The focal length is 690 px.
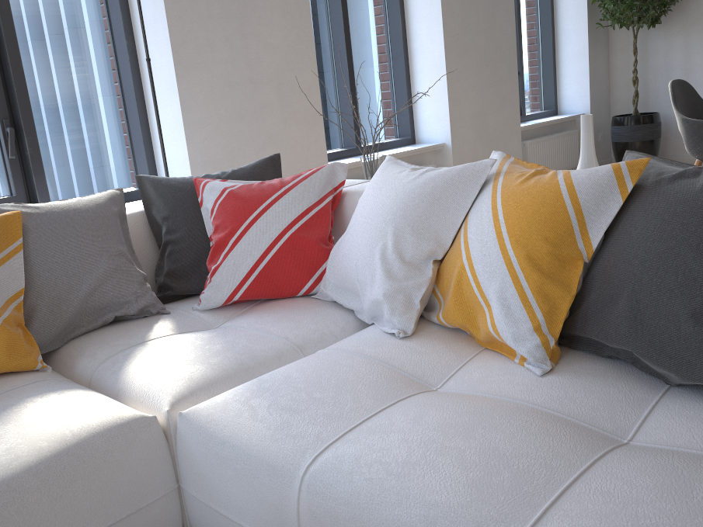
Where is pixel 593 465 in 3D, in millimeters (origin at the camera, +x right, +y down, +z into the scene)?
(384, 320, 1107)

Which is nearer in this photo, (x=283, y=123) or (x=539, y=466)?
(x=539, y=466)

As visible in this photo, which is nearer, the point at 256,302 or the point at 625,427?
the point at 625,427

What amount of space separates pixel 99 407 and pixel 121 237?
2.62 feet

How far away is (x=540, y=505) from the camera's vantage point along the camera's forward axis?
102 centimetres

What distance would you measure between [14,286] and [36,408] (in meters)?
0.50

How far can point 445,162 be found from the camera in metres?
5.28

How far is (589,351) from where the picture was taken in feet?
4.85

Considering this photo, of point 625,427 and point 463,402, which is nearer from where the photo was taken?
point 625,427

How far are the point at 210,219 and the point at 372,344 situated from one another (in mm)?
863

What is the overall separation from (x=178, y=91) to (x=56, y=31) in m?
0.70

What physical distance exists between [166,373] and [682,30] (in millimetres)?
6417

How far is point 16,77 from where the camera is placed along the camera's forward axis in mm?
3245

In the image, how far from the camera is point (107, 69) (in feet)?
12.1

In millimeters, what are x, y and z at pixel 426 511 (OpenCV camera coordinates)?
(113, 377, 1058)

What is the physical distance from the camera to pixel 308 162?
13.7 ft

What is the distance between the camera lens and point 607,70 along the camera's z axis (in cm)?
695

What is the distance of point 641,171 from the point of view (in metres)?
1.46

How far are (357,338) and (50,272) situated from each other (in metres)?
0.92

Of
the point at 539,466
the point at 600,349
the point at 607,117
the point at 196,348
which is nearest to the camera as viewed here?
the point at 539,466

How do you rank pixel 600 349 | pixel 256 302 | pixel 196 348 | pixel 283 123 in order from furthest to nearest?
pixel 283 123 → pixel 256 302 → pixel 196 348 → pixel 600 349

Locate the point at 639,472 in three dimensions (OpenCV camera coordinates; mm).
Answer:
(438, 318, 1064)

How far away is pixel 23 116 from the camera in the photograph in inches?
129
